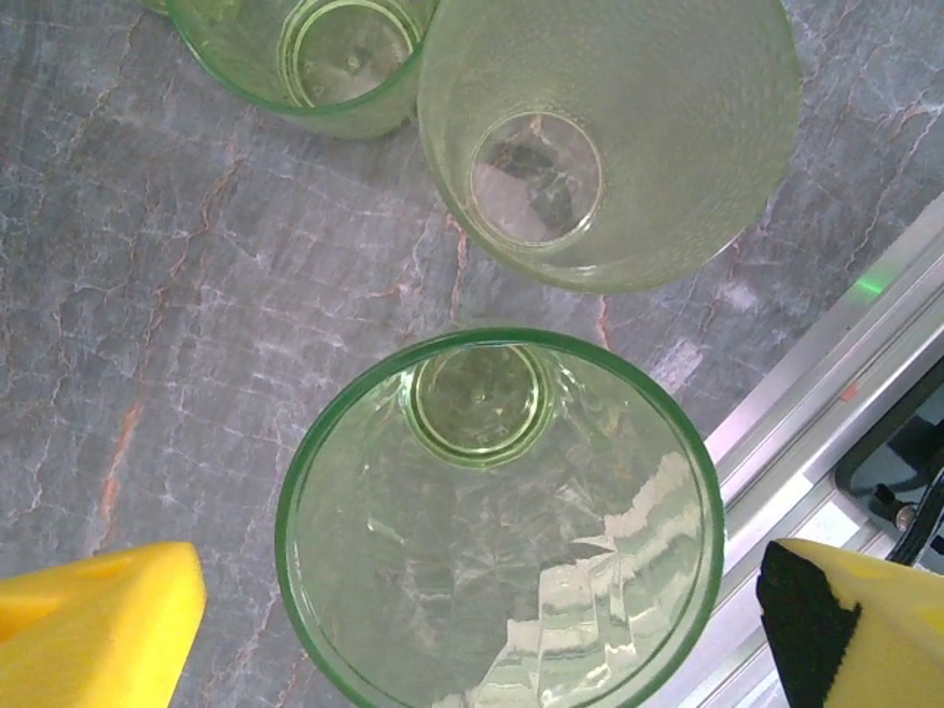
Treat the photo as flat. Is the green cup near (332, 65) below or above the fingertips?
above
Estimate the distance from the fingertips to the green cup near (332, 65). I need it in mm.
200
